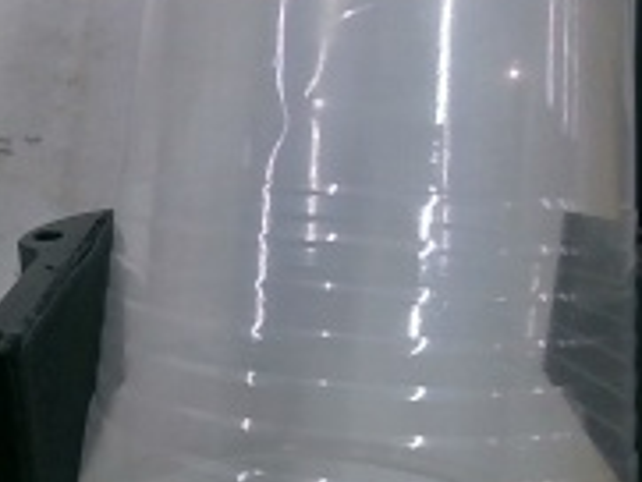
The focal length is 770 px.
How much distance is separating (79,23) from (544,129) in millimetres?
168

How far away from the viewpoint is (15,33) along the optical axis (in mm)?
208

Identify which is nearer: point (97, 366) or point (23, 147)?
point (97, 366)

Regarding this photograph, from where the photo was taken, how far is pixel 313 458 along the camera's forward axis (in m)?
0.074

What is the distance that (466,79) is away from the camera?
0.074 m

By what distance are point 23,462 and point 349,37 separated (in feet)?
0.174

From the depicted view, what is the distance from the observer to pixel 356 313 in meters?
0.074

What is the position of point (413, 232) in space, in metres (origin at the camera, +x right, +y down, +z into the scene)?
(0.009, -0.001, 0.073)

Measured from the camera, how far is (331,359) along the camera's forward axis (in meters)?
0.073

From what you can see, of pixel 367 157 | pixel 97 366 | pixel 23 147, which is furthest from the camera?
pixel 23 147

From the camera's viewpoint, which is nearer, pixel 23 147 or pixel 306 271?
pixel 306 271

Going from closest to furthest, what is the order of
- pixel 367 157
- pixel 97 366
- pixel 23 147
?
pixel 367 157
pixel 97 366
pixel 23 147

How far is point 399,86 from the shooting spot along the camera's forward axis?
73mm

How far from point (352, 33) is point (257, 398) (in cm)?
3.6

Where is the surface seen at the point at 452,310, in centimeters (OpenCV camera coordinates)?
(1.2, 0.7, 7.5)

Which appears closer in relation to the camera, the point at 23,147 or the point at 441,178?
the point at 441,178

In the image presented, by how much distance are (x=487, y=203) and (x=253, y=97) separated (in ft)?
0.081

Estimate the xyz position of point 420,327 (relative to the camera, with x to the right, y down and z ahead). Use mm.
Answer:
(9, 8, 74)

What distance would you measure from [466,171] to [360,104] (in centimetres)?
1.2

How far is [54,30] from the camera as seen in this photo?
0.209 meters

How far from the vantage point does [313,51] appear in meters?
0.074

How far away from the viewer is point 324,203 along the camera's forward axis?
72mm
